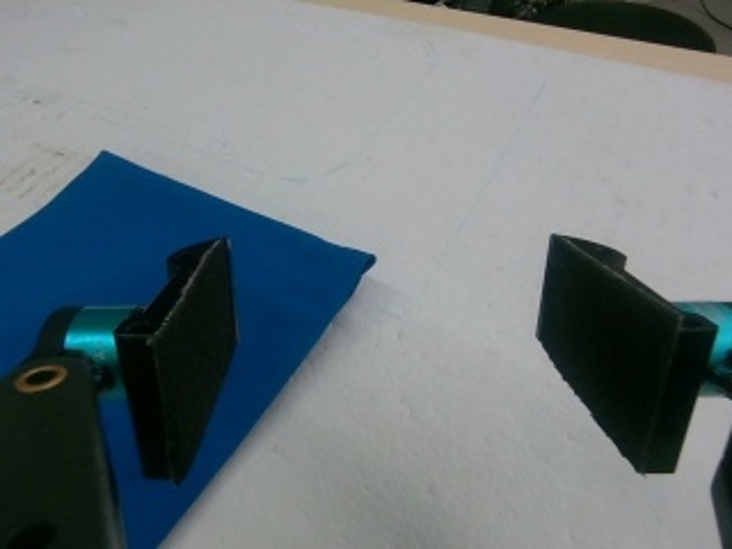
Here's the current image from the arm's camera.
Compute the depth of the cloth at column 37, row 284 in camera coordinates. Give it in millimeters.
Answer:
Approx. 214 millimetres
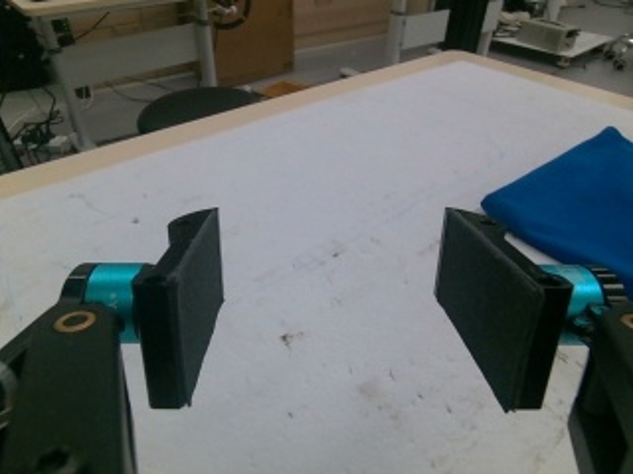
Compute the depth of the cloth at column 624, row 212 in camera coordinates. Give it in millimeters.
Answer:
Approx. 330 millimetres
